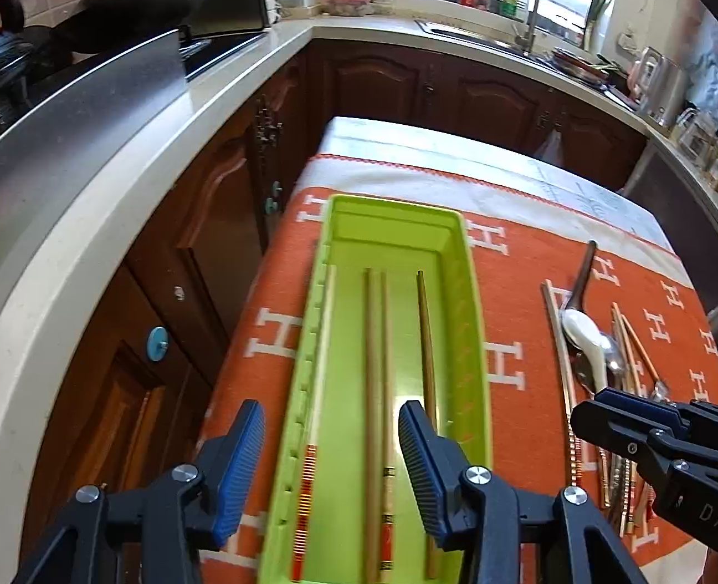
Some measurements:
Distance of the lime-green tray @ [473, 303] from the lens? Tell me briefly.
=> 23.2 cm.
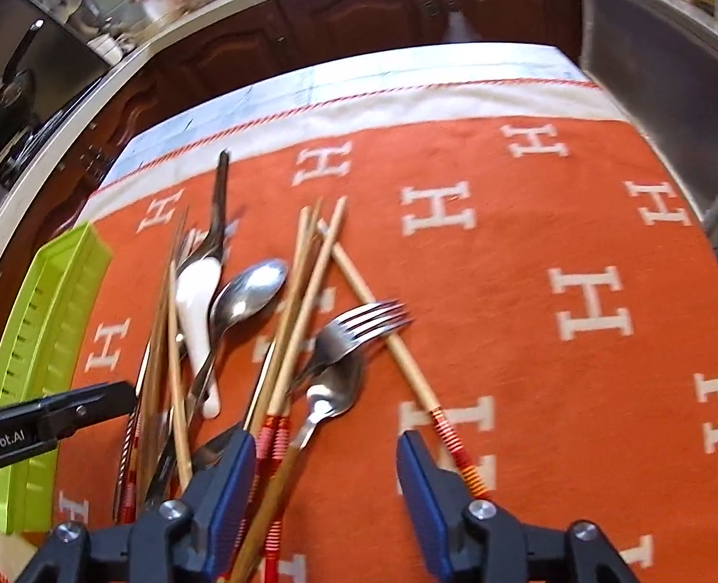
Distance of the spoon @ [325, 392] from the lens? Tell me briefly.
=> 17.7 cm.
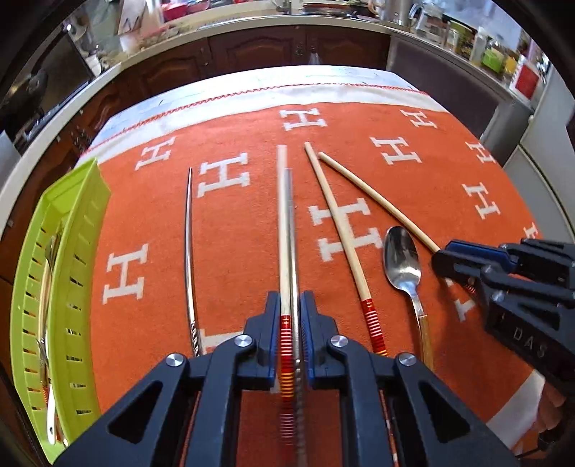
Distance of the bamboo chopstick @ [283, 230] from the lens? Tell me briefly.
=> 14.7 cm.
